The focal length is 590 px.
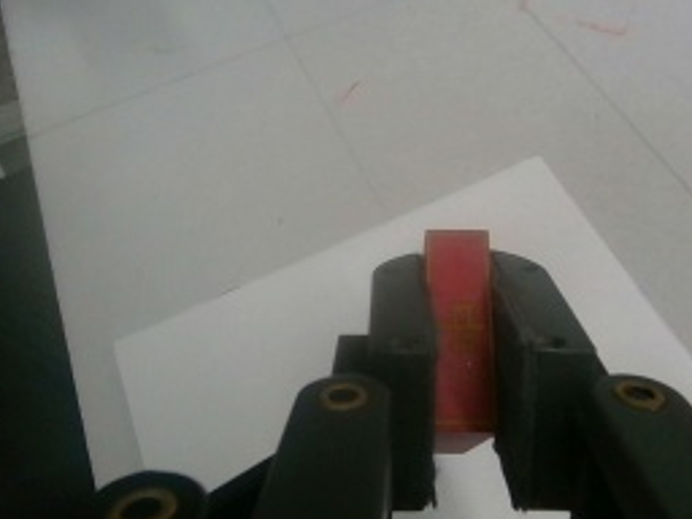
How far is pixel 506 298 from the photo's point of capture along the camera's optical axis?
0.087 metres

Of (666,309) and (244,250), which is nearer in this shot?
(666,309)

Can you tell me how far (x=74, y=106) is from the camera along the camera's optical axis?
237 mm

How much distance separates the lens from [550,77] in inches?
8.33

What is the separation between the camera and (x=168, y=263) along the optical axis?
196mm

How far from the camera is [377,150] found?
0.206 m

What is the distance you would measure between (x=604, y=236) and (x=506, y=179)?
0.120ft

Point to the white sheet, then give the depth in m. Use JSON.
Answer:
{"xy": [236, 352], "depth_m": 0.177}

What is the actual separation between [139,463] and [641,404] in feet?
0.462

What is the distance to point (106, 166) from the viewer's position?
0.221 metres

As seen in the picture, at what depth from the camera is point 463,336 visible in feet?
0.305

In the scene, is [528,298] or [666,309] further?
[666,309]

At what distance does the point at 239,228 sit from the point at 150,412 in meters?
0.063

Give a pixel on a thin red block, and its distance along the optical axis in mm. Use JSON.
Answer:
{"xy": [458, 333], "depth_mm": 93}

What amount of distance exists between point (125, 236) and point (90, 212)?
0.018 m

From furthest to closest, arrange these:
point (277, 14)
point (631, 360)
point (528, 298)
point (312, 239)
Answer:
point (277, 14), point (312, 239), point (631, 360), point (528, 298)

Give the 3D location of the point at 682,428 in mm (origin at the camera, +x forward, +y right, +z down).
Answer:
(61, 37, 19)

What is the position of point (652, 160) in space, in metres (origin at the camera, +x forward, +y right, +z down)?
(0.188, 0.103, -0.033)

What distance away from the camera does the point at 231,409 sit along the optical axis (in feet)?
0.553
